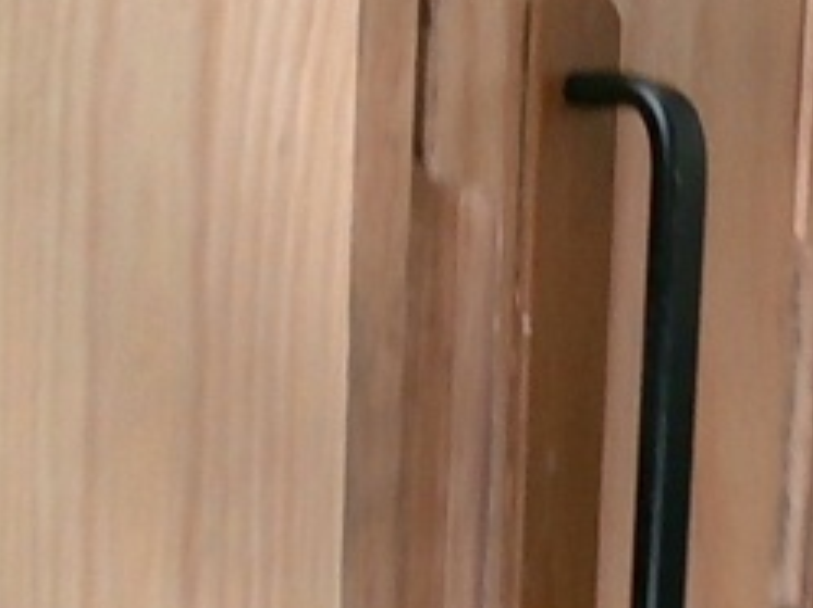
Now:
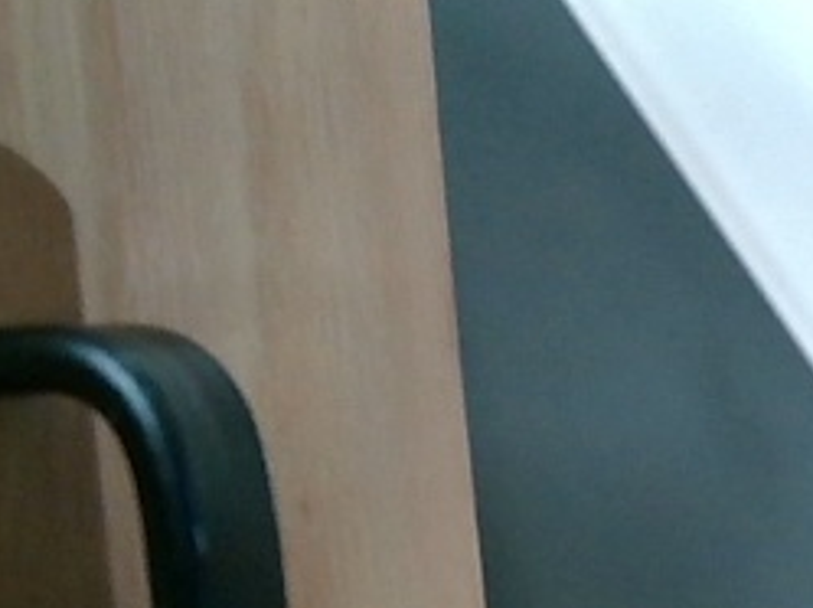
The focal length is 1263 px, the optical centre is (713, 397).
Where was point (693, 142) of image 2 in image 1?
out of view
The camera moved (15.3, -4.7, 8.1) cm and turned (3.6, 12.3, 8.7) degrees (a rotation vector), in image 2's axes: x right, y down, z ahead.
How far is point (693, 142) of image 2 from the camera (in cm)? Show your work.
Match in image 1: out of view, so can't triangulate
Depth ≈ 38.8 cm
